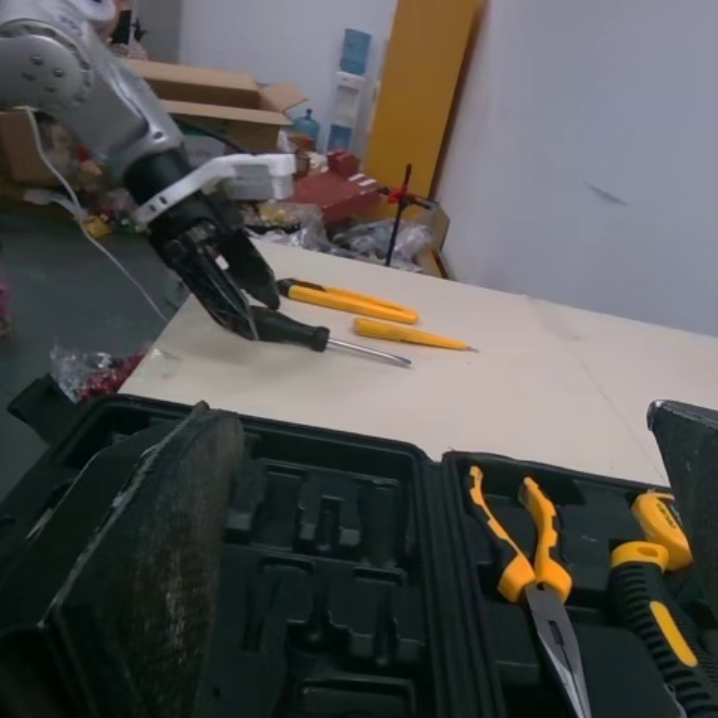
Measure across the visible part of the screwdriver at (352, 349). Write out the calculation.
Real size: about 13.5 cm
Endpoints: (255, 322), (409, 366)
Apparent size = sqrt((409 - 255)^2 + (366 - 322)^2) = 160 px
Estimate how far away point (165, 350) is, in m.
0.417
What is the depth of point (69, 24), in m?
0.335
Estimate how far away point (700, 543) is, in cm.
8.6
